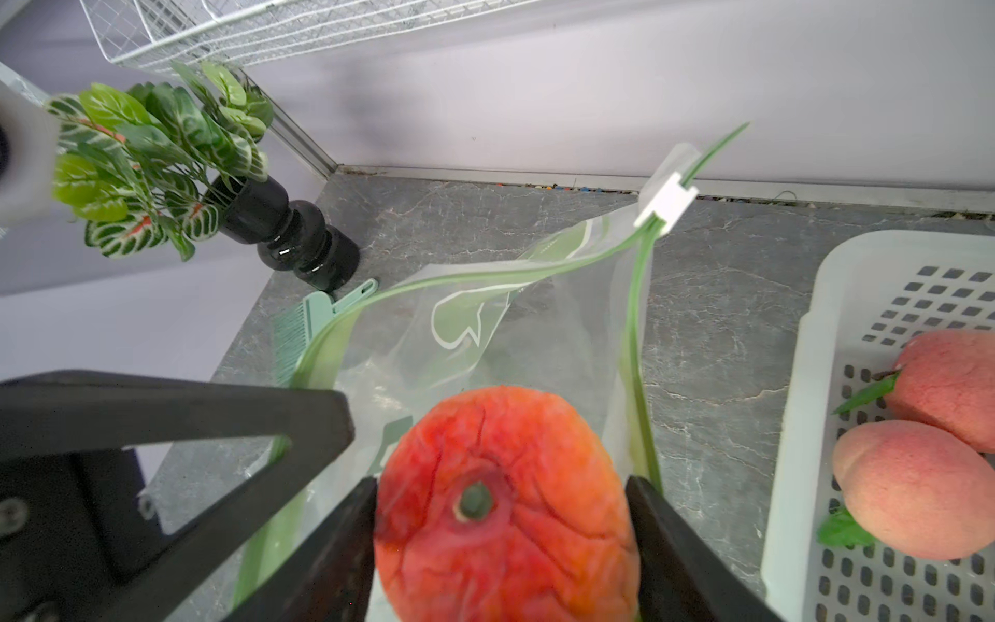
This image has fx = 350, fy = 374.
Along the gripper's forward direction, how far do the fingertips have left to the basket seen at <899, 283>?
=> 0.144 meters
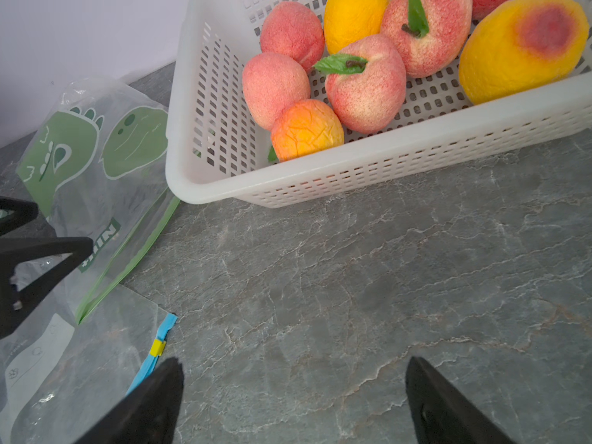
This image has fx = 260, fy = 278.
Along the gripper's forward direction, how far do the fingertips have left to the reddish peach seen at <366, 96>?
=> 0.169 meters
